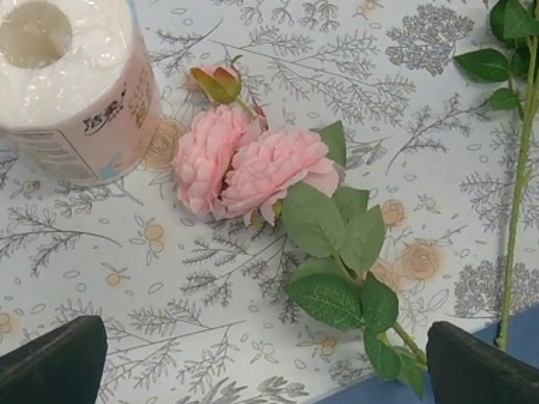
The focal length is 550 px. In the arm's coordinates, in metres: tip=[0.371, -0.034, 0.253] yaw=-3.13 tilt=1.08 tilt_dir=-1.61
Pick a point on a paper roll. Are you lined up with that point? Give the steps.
Paper roll: pixel (37, 38)
Spot straight below the gripper: (239, 361)
Error right in the image: about -0.115 m
Error up in the image: about 0.168 m
Image right, in the arm's axes = (cos(yaw), sin(yaw)) = (cos(-3.13), sin(-3.13)) = (-1.000, -0.012)
Image up, in the arm's axes = (-sin(yaw), cos(yaw)) = (0.012, -1.000)
Move = error right * image right + error up * image up = -0.115 * (-1.000, -0.012) + 0.168 * (0.012, -1.000) = (0.117, -0.167) m
Goal = tip + move = (0.371, -0.034) + (0.117, -0.167) = (0.488, -0.201) m
Length of the move = sqrt(0.117^2 + (-0.167)^2) = 0.204 m
Lined up (within 0.02 m)? 0.204 >= 0.02, so no
